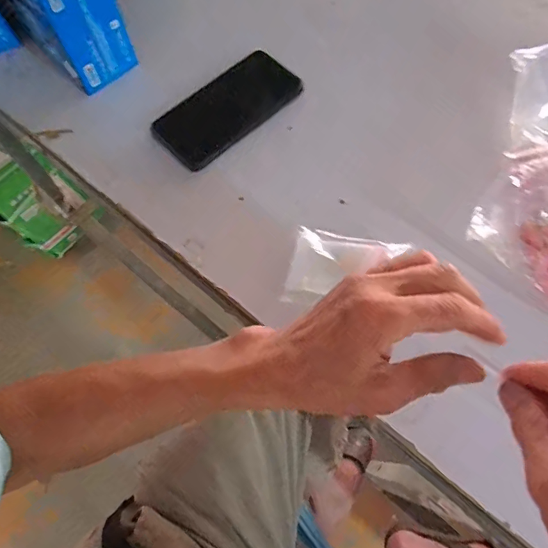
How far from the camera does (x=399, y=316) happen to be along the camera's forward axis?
0.24 metres

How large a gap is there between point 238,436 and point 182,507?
84 mm

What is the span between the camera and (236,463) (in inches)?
17.45

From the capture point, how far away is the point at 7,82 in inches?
24.83

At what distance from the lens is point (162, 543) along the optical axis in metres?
0.37

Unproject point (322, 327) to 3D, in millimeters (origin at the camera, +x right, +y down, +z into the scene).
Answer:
(29, 32, 259)

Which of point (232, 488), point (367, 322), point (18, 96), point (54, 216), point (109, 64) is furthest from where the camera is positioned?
point (54, 216)

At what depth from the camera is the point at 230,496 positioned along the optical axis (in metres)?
0.44

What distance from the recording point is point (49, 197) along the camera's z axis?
105.5cm

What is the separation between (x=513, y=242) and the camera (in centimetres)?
38.3

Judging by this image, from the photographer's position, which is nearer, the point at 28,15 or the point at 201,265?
the point at 201,265

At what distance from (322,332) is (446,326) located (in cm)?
6.9

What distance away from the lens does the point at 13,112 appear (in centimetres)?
72.9

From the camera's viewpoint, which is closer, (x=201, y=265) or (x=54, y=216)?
(x=201, y=265)

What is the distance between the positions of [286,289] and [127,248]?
32.84 inches

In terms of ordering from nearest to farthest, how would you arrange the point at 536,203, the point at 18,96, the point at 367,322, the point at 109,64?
the point at 367,322 < the point at 536,203 < the point at 109,64 < the point at 18,96

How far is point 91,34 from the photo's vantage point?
446mm

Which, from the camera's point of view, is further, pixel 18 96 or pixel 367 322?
pixel 18 96

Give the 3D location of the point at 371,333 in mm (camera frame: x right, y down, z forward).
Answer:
(54, 33, 242)

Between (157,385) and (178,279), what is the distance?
870 mm

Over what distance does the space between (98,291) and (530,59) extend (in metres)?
1.11

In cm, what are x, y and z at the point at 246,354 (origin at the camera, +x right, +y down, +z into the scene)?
(-1.8, 5.2, 28.7)

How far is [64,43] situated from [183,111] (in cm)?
13.5
